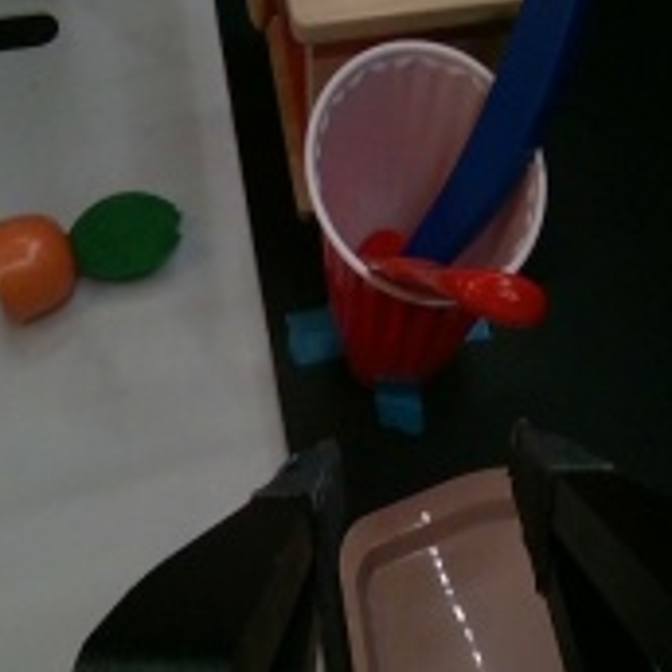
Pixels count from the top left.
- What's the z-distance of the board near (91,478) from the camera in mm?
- 293 mm
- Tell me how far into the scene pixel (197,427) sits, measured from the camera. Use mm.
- 304 mm
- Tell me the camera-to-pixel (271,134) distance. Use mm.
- 376 mm
